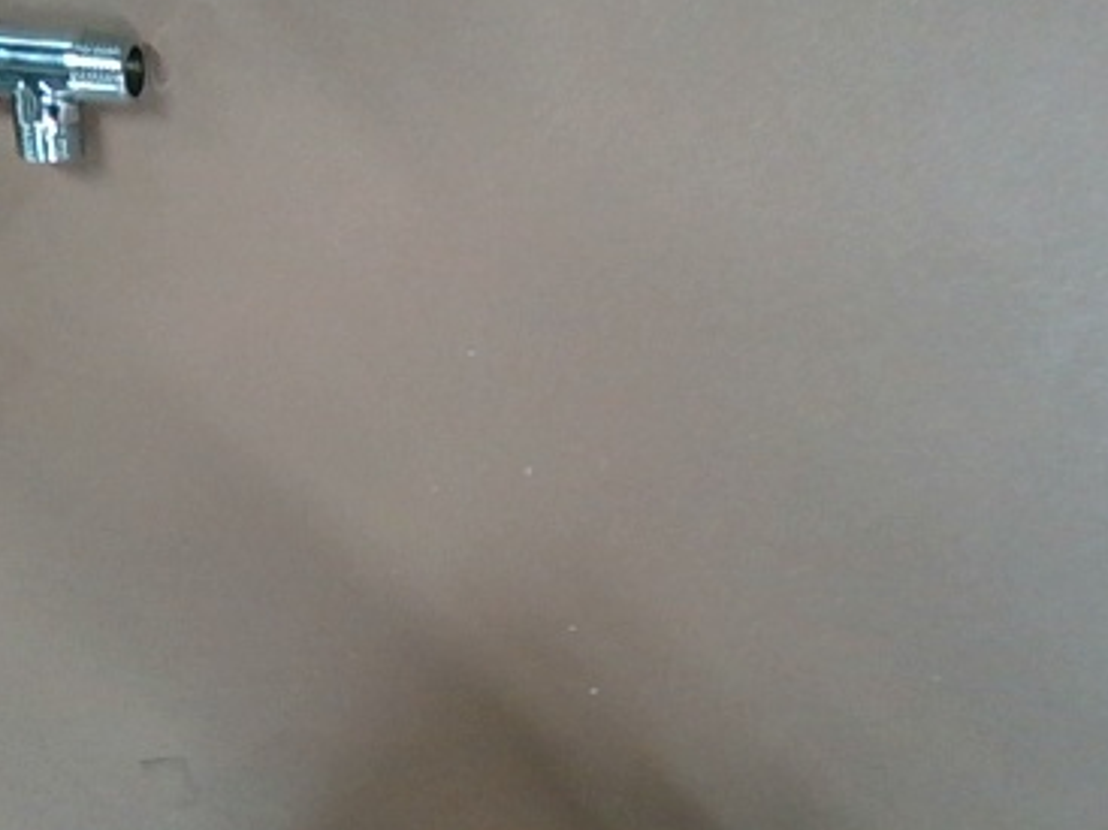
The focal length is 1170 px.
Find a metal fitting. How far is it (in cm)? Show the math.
Location: (52, 73)
Edge pixels: (21, 154), (43, 32)
Size in the image = sqrt((43 - 21)^2 + (154 - 32)^2) = 124 px
Real size ≈ 3.6 cm
Depth = focal length * real size / size in the image = 1170 * 3.6 / 124 = 34.0 cm
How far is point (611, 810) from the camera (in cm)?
42.2
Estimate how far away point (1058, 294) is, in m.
0.31
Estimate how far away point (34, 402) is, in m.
0.40
